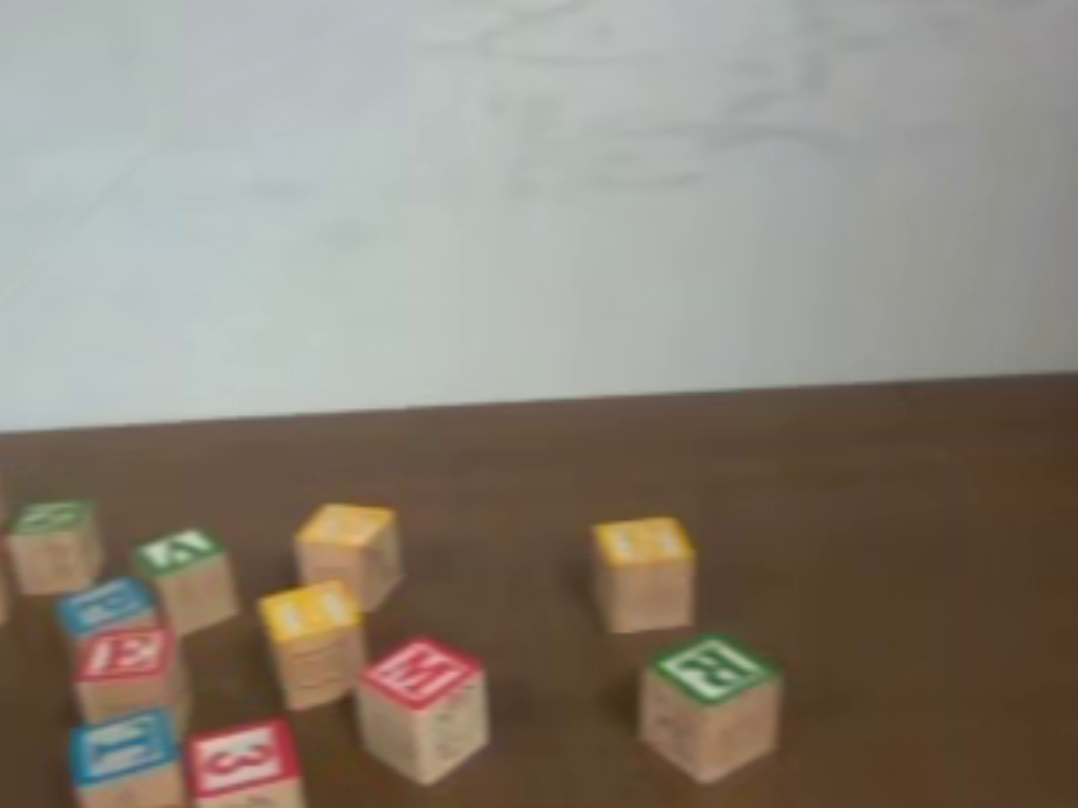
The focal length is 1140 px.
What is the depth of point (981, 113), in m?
0.529
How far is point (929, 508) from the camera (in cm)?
48.4
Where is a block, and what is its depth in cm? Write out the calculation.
Pixel: (705, 687)
Endpoints: (712, 638), (712, 781)
Size in pixels = 781 - 638 = 143 px
Real size ≈ 4.5 cm
Depth = focal length * real size / size in pixels = 1140 * 4.5 / 143 = 35.9 cm
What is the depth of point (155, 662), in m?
0.385
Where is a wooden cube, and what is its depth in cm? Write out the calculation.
Pixel: (425, 722)
Endpoints: (423, 641), (423, 781)
Size in pixels = 781 - 641 = 140 px
Real size ≈ 4.5 cm
Depth = focal length * real size / size in pixels = 1140 * 4.5 / 140 = 36.6 cm
